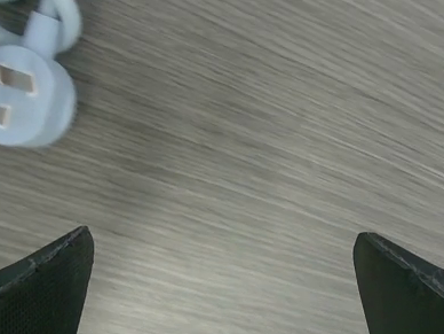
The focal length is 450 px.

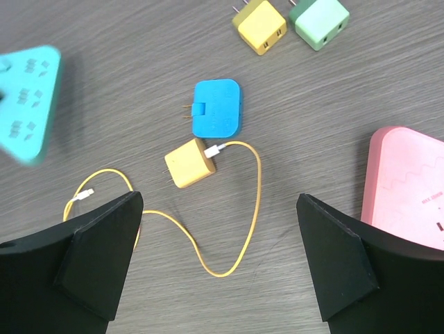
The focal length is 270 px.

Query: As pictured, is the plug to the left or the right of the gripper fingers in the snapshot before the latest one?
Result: left
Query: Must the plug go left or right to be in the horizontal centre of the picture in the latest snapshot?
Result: left
